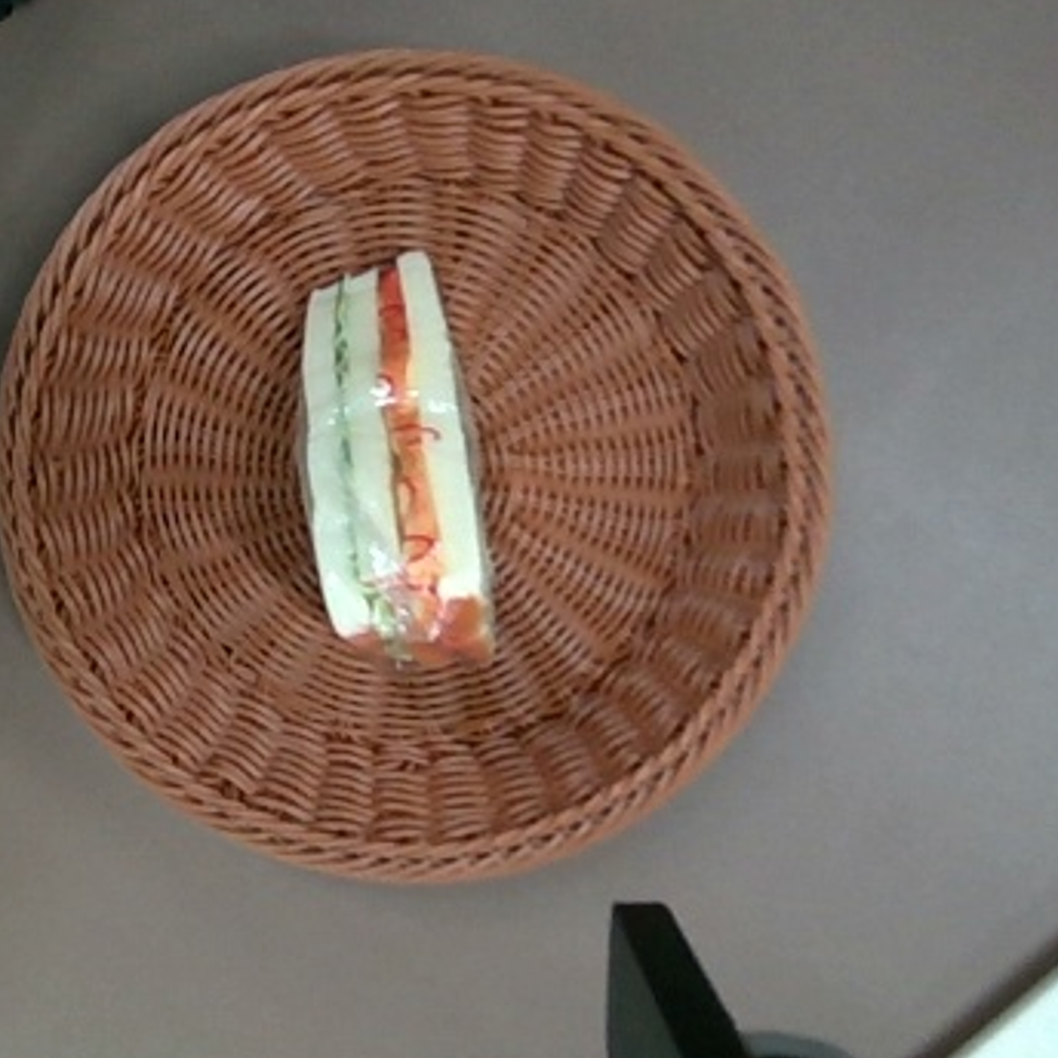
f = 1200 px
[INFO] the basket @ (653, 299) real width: 29 cm
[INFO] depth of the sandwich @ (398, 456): 37 cm
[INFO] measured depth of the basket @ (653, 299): 44 cm
